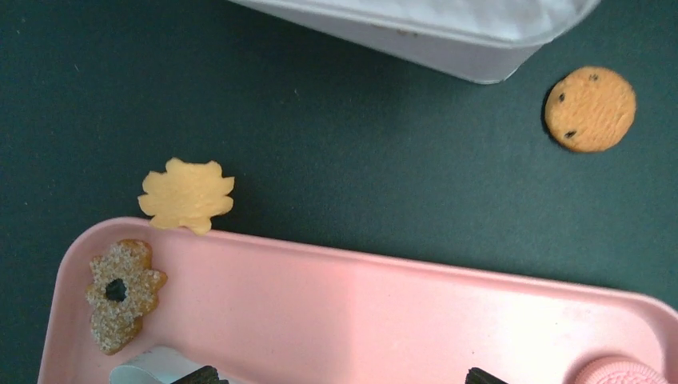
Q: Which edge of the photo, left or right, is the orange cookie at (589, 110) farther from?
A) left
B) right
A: A)
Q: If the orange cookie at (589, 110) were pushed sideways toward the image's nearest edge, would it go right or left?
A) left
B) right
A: B)
